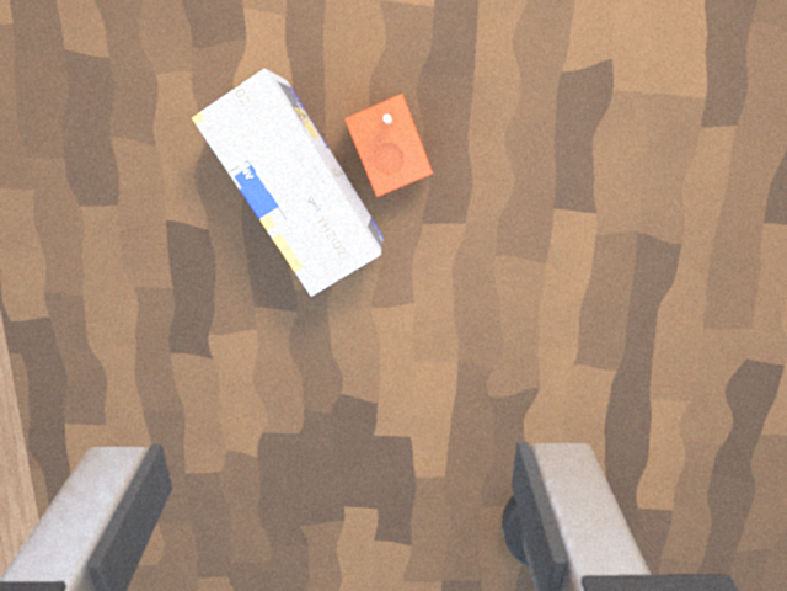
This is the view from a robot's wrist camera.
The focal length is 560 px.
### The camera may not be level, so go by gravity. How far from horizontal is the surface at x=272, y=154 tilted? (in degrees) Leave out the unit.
0

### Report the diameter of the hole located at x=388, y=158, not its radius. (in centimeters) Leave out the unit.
2

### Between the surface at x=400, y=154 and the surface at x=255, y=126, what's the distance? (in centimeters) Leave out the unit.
11

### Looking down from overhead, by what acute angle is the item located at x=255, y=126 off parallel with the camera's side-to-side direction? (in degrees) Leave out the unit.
59

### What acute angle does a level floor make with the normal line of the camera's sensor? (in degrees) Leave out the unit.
74

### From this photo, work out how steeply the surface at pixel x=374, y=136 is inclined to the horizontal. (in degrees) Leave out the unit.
0

